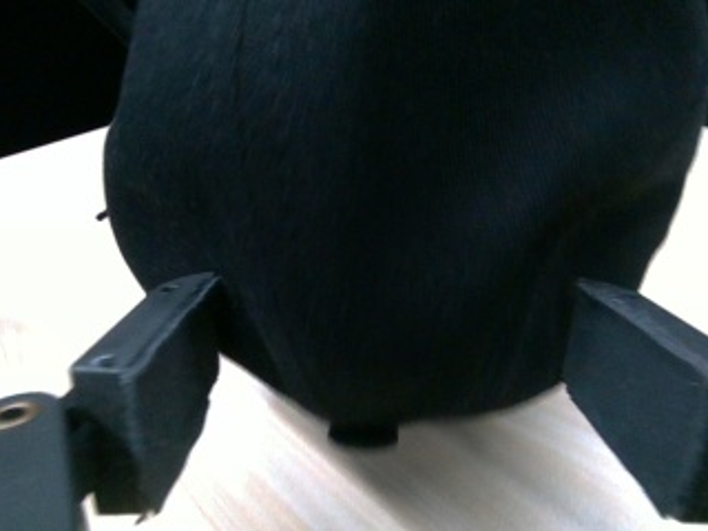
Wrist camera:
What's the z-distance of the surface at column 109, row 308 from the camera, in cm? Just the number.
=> 28.6
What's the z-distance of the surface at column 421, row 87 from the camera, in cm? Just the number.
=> 8.5
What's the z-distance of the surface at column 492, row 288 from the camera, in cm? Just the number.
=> 9.1
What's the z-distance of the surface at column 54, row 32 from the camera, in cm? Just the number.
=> 102.8
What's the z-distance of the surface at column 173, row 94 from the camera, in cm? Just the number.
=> 8.1
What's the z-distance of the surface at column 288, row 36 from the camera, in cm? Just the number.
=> 7.1
